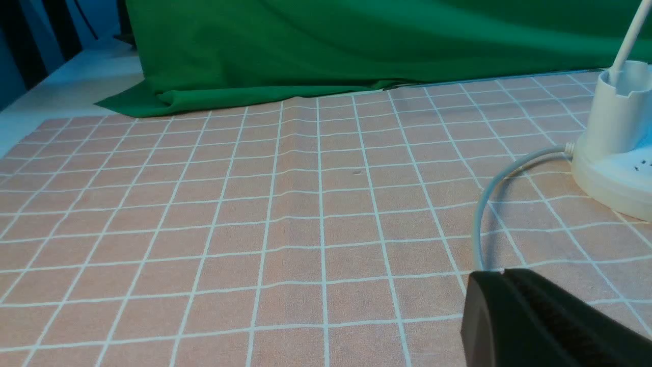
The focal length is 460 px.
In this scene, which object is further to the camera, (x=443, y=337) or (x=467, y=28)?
(x=467, y=28)

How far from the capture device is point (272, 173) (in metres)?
0.441

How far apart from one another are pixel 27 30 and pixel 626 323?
865 mm

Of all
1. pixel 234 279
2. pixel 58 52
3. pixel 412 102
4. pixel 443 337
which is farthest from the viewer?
pixel 58 52

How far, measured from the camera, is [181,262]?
344 millimetres

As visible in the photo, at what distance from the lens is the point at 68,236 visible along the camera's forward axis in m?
0.381

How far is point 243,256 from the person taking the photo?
34.4cm

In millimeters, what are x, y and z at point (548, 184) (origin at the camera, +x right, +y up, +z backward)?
(186, 4, -391)

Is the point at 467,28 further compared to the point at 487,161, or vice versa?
the point at 467,28

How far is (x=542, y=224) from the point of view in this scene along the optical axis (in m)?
0.350

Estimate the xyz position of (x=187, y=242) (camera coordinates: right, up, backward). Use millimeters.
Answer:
(-111, -42, -363)

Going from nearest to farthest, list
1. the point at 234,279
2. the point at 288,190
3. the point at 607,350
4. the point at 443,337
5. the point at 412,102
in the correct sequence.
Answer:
the point at 607,350 → the point at 443,337 → the point at 234,279 → the point at 288,190 → the point at 412,102

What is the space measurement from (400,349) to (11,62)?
74.5 centimetres

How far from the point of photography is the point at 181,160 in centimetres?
47.6

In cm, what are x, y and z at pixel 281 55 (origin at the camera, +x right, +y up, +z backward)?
(-5.8, 16.7, -57.7)

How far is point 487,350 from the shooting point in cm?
9.7

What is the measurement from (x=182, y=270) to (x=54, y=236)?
130 mm

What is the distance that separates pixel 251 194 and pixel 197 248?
0.077m

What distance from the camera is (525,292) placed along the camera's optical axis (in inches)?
4.06

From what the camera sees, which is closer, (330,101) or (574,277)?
(574,277)

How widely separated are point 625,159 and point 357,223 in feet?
0.698

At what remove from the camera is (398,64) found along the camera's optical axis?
0.592 metres

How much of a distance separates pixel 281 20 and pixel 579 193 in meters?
0.378
